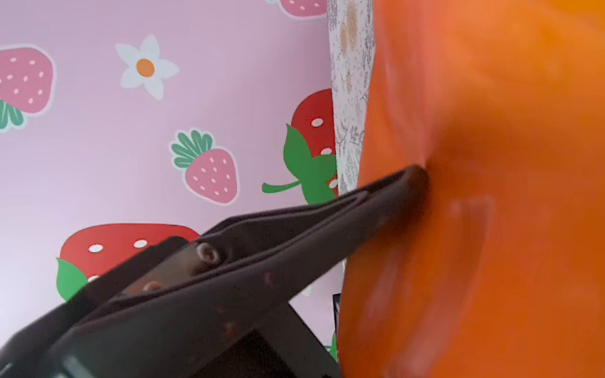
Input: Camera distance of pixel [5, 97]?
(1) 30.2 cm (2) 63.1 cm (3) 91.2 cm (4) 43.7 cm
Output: 2
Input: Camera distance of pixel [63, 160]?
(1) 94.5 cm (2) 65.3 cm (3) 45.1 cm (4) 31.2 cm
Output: 2
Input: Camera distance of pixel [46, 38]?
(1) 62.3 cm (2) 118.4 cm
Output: 1
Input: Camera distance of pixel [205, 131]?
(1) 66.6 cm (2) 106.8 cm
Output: 1
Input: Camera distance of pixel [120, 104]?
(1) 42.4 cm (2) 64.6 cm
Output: 2
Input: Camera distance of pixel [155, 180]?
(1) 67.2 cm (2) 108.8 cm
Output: 1
